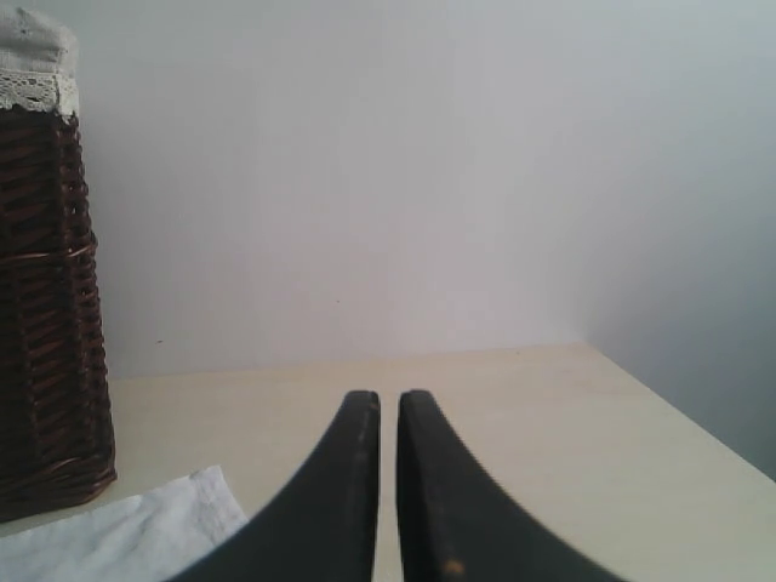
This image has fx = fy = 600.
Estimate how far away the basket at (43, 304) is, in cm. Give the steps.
Physical span ≈ 37.6 cm
Edge pixels: (58, 23), (58, 508)
Span in the image = 508 - 23 = 485 px
Distance from the camera = focal length * physical span / span in the image = 600 * 37.6 / 485 = 46.5 cm
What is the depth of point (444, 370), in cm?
76.1
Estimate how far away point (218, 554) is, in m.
0.065
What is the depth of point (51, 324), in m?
0.463
